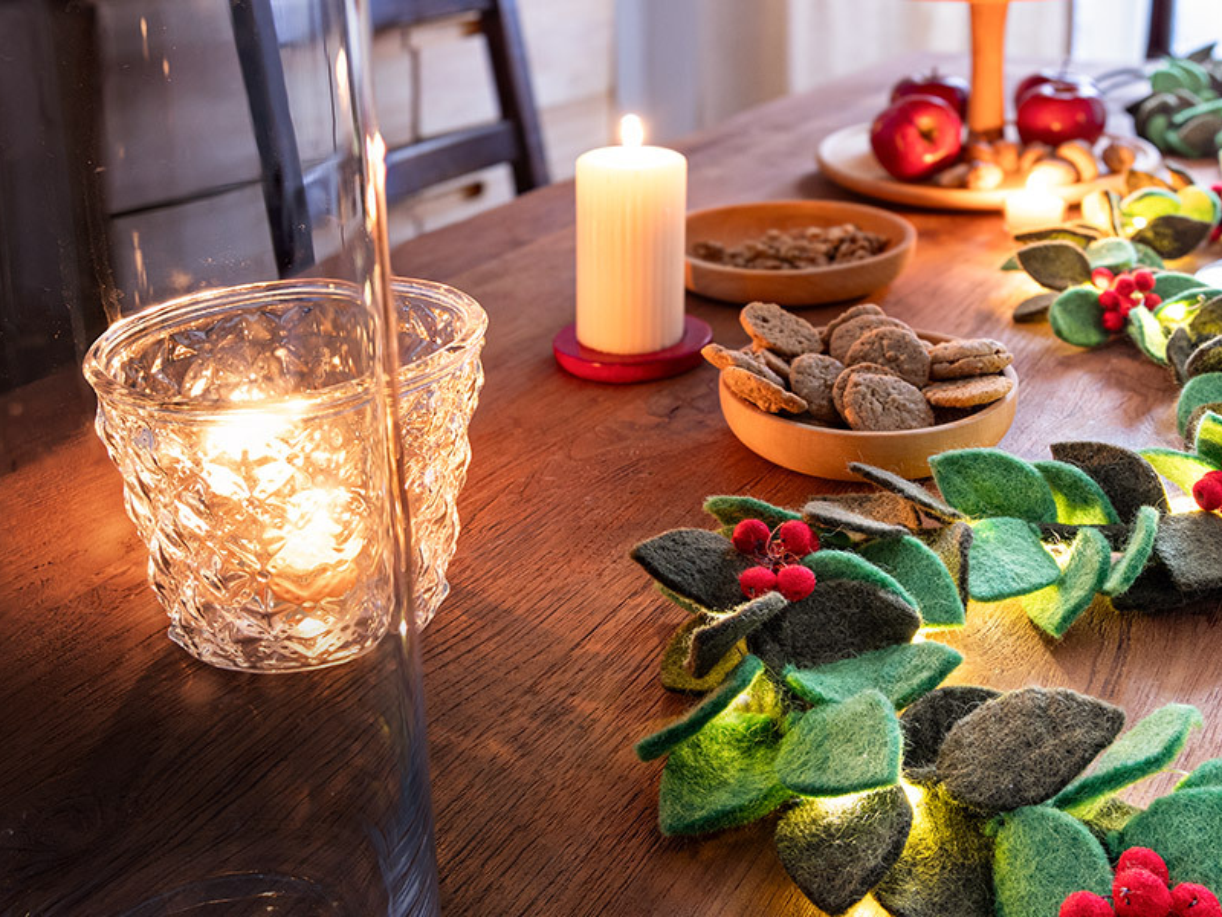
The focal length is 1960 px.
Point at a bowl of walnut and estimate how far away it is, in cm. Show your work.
Location: (795, 252)
Endpoints: (685, 257), (912, 245)
Span in pixels = √((912 - 685)² + (257 - 245)²) = 227 px
Real span ≈ 13.6 cm
Depth = focal length · real span / span in pixels = 1960 · 13.6 / 227 = 117.4 cm
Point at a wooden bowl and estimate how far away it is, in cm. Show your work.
Location: (860, 443)
Endpoints: (743, 440), (1007, 430)
Span in pixels = √((1007 - 743)² + (440 - 430)²) = 264 px
Real span ≈ 12.2 cm
Depth = focal length · real span / span in pixels = 1960 · 12.2 / 264 = 90.6 cm
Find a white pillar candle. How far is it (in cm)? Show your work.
Location: (630, 245)
Endpoints: (630, 353), (631, 115)
Span in pixels = √((631 - 630)² + (353 - 115)²) = 238 px
Real span ≈ 12.5 cm
Depth = focal length · real span / span in pixels = 1960 · 12.5 / 238 = 102.9 cm
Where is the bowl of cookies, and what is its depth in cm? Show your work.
Location: (860, 392)
Endpoints: (720, 381), (1013, 401)
Span in pixels = √((1013 - 720)² + (401 - 381)²) = 294 px
Real span ≈ 13.8 cm
Depth = focal length · real span / span in pixels = 1960 · 13.8 / 294 = 92.0 cm
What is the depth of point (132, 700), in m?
0.584
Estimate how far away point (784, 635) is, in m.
0.751
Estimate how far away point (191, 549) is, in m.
0.696
